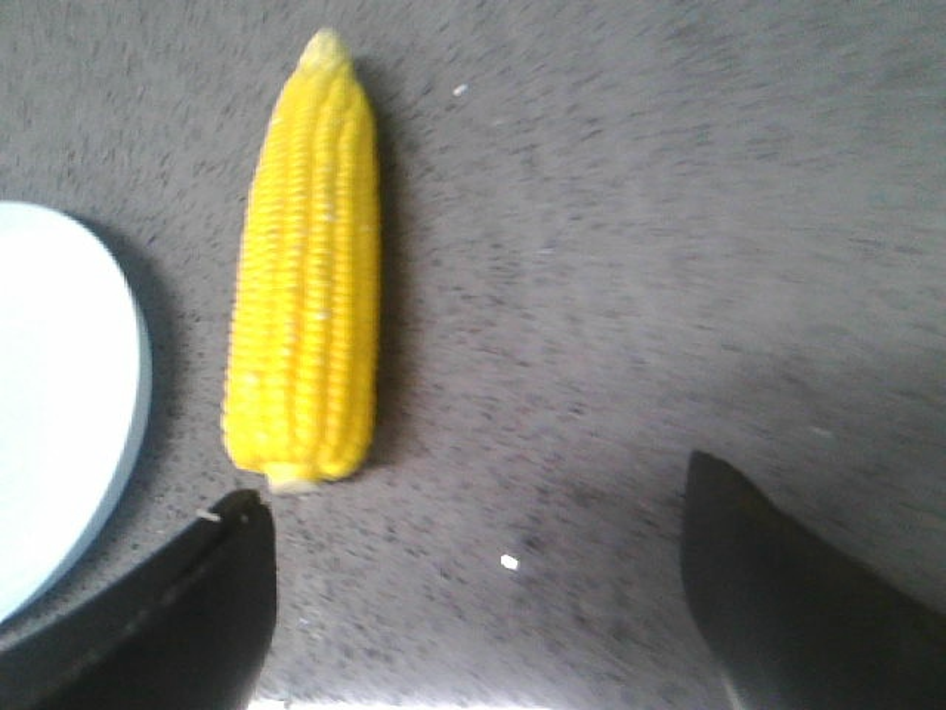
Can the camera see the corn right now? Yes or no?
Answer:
Yes
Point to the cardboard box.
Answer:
Not in the image
